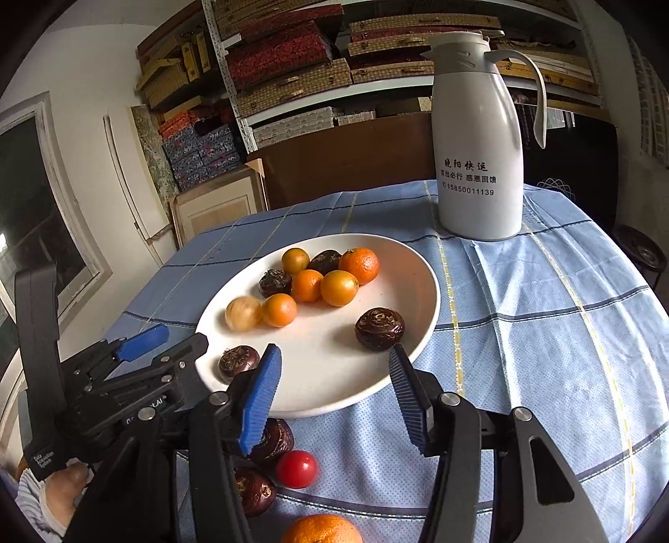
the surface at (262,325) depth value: 280 millimeters
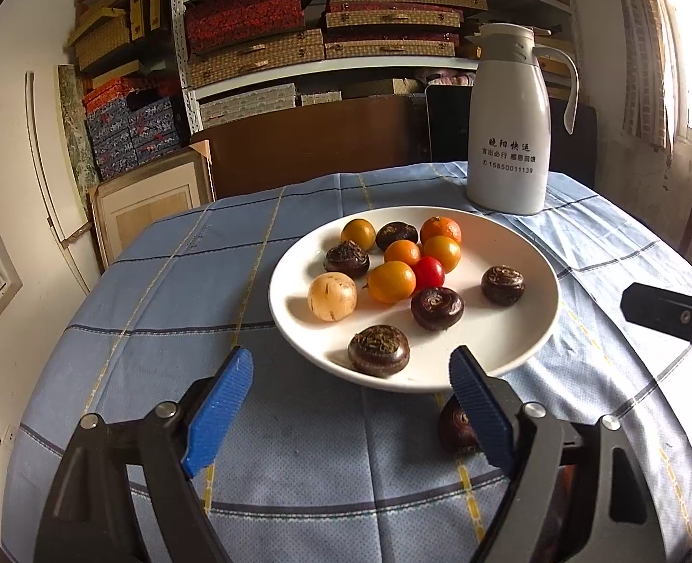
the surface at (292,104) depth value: 1007 millimeters
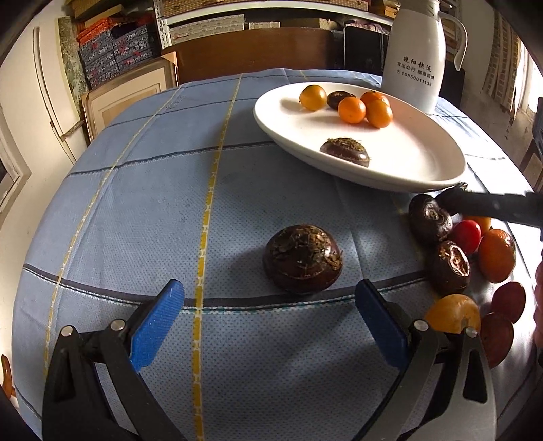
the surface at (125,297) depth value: 117 millimeters
